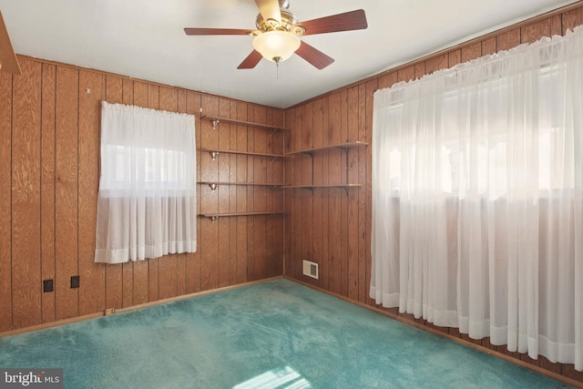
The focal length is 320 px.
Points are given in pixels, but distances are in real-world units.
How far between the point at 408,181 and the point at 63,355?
3.13 metres

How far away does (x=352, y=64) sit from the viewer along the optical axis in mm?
3043

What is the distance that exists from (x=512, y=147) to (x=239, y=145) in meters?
3.02

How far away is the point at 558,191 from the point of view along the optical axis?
2.06m

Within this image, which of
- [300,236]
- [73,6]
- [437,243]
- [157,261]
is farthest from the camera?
[300,236]

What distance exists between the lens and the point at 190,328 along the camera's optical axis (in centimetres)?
290

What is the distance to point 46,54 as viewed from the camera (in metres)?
2.84

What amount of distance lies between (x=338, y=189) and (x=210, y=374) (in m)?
2.35

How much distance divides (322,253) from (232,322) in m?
1.44

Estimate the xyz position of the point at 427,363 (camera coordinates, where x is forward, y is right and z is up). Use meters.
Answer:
(2.32, 0.99, -1.23)

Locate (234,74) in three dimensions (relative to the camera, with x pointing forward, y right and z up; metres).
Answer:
(3.29, -0.59, 1.24)

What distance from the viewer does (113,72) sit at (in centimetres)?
326

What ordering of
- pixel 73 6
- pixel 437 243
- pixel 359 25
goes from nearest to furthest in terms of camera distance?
1. pixel 359 25
2. pixel 73 6
3. pixel 437 243

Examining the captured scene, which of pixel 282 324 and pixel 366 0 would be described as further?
pixel 282 324

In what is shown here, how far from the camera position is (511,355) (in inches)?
92.4

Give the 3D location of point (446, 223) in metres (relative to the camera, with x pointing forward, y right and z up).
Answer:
(2.63, 1.28, -0.24)

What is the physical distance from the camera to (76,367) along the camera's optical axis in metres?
2.24

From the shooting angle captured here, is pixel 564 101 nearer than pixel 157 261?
Yes

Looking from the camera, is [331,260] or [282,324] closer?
[282,324]

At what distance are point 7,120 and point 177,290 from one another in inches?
90.8

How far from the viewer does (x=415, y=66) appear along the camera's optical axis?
2961 mm

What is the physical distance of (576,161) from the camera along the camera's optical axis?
6.53 feet

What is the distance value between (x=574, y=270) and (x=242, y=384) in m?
2.22
